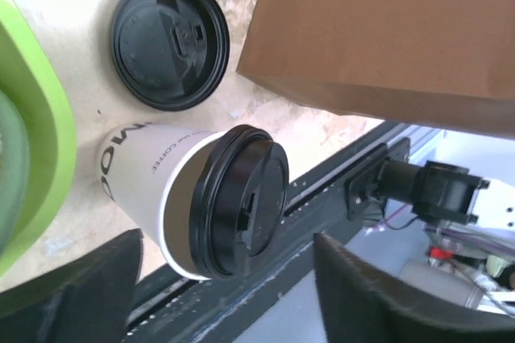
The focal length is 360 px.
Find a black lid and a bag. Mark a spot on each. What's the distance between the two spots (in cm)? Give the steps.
Black lid: pixel (170, 36), depth ≈ 25.9 cm
Bag: pixel (404, 39), depth ≈ 22.2 cm
Offset in the image plane ≈ 15.7 cm
Depth offset = 25.9 - 22.2 = 3.7 cm
Distance = √(offset in the image plane² + depth offset²) = √(15.7² + 3.7²) = 16.1 cm
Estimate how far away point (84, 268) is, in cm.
9.7
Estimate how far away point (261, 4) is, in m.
0.312
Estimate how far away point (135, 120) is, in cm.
26.6
